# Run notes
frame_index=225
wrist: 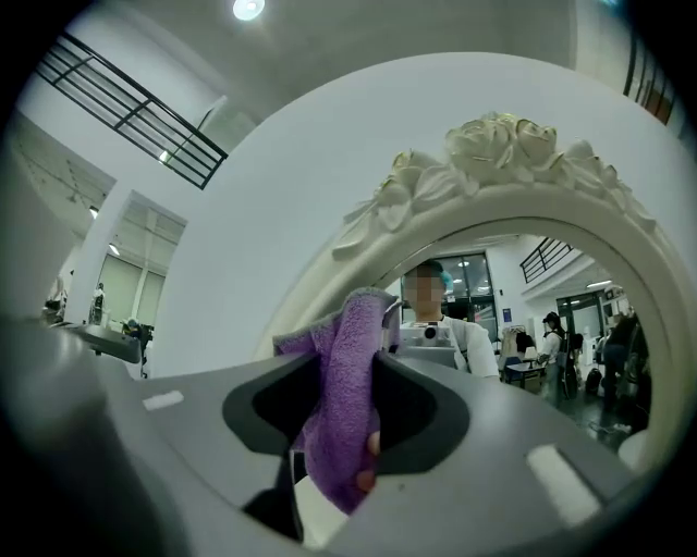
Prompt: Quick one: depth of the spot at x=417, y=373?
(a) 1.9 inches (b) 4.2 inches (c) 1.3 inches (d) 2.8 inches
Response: (d)

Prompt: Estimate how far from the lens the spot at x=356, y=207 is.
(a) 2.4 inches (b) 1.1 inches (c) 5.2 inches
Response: (c)

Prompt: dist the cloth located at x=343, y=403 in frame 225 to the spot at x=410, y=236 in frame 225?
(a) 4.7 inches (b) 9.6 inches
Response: (a)

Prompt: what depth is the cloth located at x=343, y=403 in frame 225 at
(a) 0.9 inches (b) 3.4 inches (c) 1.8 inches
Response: (b)

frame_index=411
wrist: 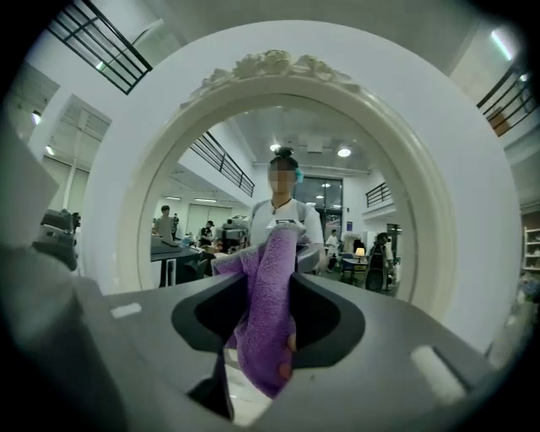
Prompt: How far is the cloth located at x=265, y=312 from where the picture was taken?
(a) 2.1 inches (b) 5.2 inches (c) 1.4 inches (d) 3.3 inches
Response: (d)

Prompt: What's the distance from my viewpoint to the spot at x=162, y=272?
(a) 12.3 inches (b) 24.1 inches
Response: (b)

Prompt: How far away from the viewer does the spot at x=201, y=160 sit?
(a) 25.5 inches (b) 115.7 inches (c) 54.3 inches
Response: (b)

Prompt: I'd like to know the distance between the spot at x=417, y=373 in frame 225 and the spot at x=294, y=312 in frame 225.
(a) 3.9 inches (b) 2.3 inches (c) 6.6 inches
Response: (a)

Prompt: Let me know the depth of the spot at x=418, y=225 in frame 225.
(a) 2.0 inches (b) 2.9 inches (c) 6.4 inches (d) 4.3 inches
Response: (d)

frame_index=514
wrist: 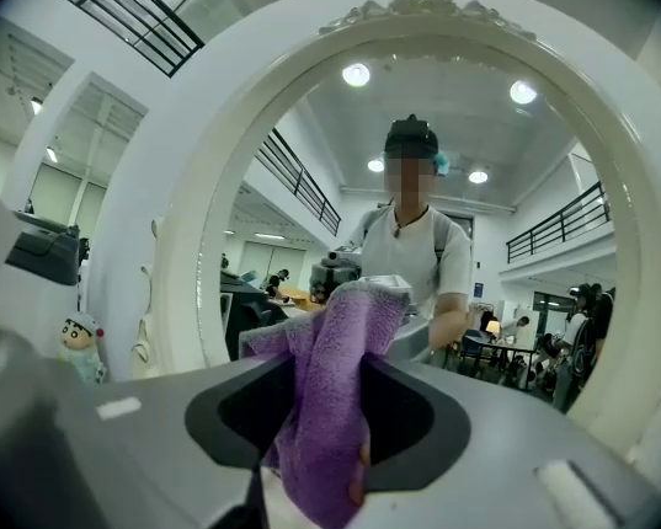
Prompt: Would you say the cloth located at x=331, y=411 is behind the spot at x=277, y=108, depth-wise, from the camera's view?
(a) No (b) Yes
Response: (a)

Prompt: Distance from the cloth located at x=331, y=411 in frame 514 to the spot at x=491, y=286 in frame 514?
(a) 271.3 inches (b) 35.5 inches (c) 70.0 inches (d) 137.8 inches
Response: (a)

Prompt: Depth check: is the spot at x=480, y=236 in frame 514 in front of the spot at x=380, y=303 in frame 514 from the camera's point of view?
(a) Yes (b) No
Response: (b)

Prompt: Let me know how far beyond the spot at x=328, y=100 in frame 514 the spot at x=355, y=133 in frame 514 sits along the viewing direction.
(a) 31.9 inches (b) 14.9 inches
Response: (a)

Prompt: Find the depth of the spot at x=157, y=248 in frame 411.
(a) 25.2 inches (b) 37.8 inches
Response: (a)

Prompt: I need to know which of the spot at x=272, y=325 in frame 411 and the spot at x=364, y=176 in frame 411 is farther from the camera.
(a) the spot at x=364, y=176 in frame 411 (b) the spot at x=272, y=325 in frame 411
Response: (a)

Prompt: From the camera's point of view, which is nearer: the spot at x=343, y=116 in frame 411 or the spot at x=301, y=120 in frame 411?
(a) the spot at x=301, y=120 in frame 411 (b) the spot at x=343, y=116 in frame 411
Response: (b)

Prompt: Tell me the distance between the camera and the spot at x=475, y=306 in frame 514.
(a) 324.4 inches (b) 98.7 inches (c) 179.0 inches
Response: (c)

